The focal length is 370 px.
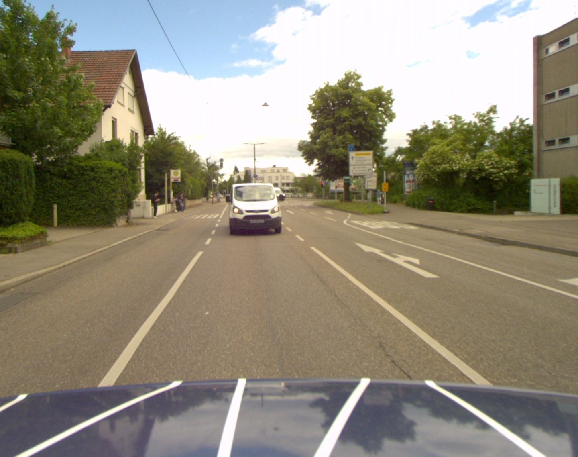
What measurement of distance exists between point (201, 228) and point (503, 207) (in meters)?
23.3

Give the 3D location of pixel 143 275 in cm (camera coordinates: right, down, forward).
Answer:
(-318, 101, 759)

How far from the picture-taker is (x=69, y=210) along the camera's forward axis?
632 inches

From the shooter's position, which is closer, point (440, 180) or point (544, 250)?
point (544, 250)

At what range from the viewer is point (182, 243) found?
12.6 metres

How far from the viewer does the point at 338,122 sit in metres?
39.4

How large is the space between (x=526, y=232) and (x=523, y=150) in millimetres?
16890

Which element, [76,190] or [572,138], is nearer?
[76,190]

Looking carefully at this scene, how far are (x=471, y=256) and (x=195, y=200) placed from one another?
3616 cm

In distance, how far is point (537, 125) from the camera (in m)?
28.0

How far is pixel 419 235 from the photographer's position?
17.1 m

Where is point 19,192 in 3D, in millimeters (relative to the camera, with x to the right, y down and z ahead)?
(-7859, -1006, 9602)

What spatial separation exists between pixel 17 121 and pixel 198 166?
32.9 m

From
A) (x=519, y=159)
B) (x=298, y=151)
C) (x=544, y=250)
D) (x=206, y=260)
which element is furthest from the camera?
(x=298, y=151)

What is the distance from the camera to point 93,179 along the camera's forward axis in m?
16.1

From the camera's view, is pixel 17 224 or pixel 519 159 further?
pixel 519 159

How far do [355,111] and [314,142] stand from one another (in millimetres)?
5292

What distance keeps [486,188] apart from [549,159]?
4.47 metres

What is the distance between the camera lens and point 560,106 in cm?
2643

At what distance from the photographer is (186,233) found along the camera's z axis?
15.6 meters

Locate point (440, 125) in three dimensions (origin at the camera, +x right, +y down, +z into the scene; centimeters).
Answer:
(1563, -1108, 4033)

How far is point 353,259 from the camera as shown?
1028 cm

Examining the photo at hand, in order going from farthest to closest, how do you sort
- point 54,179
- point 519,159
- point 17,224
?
point 519,159 > point 54,179 > point 17,224
